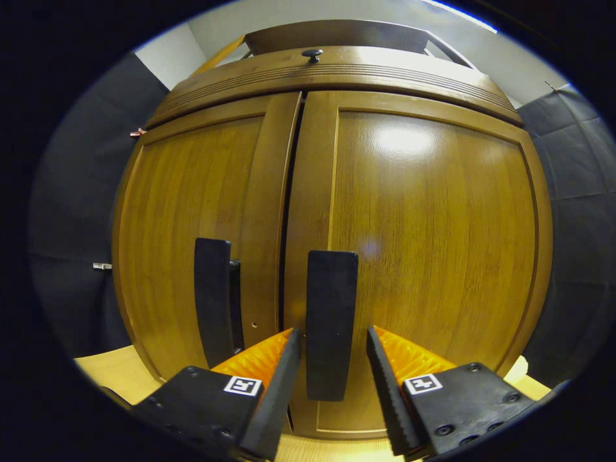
The camera sees the surface at [224, 163] at a depth of 17.7 cm.
A straight line from the surface at [476, 281] to the surface at [413, 228] would be 8.0 cm long.
From the lens, the surface at [339, 105] is about 16.0 cm away.
Along the camera's viewing axis, the surface at [476, 281] is 12.4 cm out.
A string stretched from the surface at [360, 167] to the surface at [339, 105] would measure 8.0 cm.
Of the surface at [360, 167] and the surface at [272, 86], the one in front from the camera's view is the surface at [360, 167].
In the depth comparison of the surface at [269, 196] and the surface at [413, 228], the closer one is the surface at [413, 228].
The surface at [272, 86] lies at a distance from the surface at [269, 196] of about 15.2 cm.
